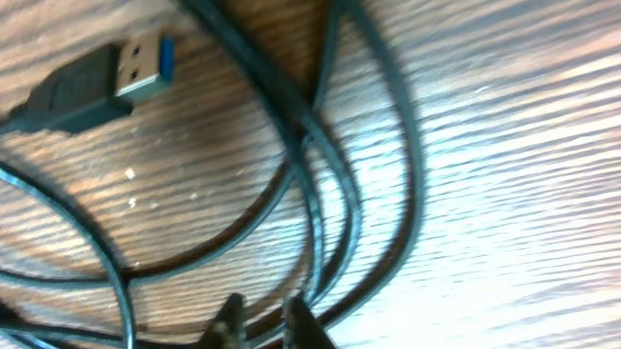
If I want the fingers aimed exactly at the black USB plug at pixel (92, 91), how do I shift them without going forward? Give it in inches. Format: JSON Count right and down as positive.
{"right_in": -1.5, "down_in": -2.2}
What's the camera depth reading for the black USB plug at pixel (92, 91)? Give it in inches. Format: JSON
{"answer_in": 3.1}
